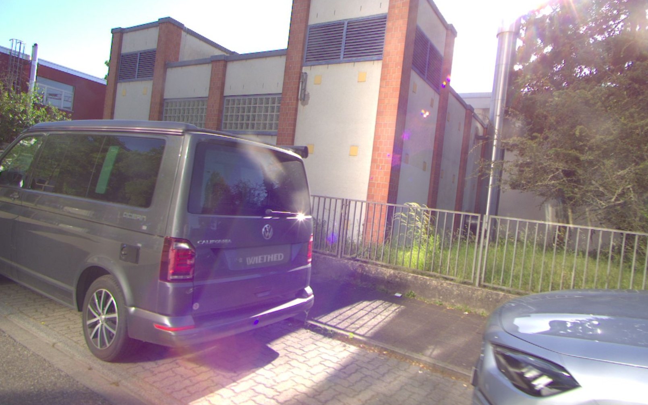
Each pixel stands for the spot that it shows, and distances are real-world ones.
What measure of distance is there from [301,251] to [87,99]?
36918mm

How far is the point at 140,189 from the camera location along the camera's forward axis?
3.24 metres

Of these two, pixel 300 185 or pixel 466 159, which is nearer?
pixel 300 185

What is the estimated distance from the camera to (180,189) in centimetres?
300

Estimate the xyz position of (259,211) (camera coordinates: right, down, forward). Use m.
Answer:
(-0.56, 0.08, 3.56)

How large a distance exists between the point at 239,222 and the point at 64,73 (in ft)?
120

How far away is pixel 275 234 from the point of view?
12.0 feet

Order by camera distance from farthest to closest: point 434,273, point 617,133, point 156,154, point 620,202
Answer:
point 620,202
point 617,133
point 434,273
point 156,154

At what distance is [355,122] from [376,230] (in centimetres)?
240

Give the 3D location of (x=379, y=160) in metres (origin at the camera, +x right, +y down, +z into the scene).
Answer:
(1.21, -0.87, 8.47)

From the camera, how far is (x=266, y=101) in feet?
35.0

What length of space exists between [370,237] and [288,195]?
16.2 feet

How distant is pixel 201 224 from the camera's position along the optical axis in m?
3.03

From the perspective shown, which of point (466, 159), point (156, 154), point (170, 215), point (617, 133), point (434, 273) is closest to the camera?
point (170, 215)

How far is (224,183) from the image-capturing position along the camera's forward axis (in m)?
3.19

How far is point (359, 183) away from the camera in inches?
348

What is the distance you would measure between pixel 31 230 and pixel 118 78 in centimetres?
1222

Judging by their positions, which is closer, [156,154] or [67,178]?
[156,154]

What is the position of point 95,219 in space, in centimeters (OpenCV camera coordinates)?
(-189, 13, 343)

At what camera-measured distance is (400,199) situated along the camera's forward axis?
910 cm

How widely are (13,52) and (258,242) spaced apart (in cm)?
3574

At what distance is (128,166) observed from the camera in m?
3.41
